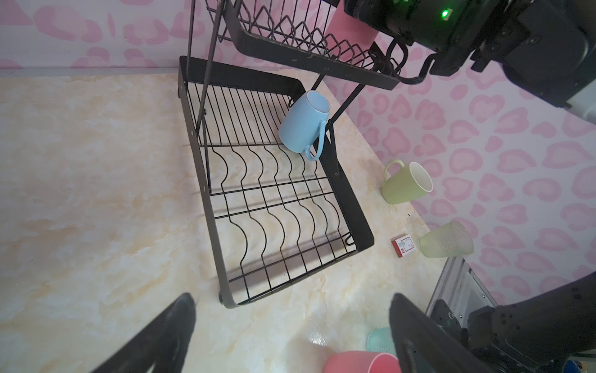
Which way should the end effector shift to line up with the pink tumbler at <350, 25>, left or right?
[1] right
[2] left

1

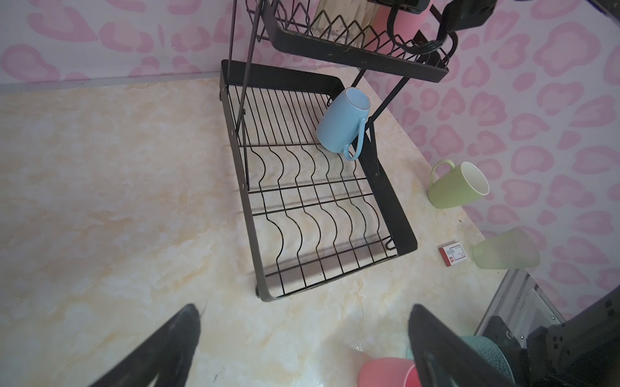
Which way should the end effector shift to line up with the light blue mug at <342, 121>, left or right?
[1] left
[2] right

2

